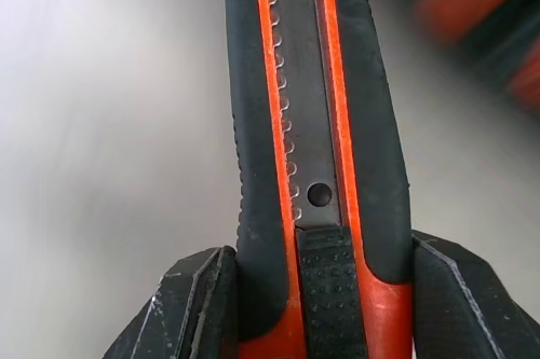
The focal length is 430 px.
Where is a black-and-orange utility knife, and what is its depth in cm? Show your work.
Position in the image: (324, 258)
Endpoints: (239, 234), (410, 229)
Span in the image = √((410 − 239)² + (234 − 229)²) = 171 px
Actual span ≈ 3.5 cm
Distance = focal length × actual span / span in the image = 430 × 3.5 / 171 = 8.8 cm
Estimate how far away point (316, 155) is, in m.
0.091
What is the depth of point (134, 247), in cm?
12.3
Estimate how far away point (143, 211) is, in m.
0.125
